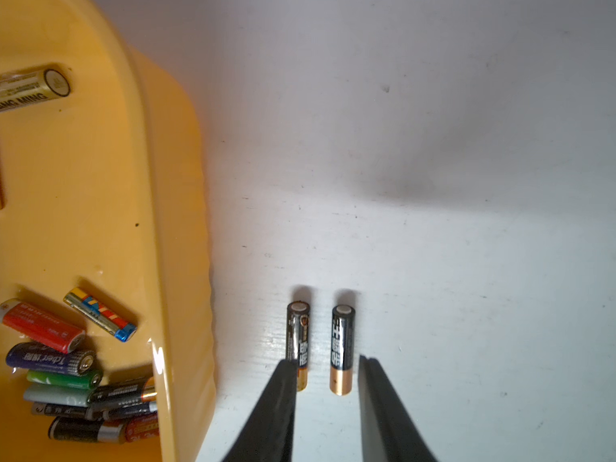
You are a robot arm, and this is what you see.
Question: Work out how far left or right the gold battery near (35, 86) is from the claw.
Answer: 14.9 centimeters left

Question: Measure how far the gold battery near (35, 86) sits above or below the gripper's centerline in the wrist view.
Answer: 8.3 centimeters up

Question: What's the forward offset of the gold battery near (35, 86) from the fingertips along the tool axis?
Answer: 8.8 centimeters

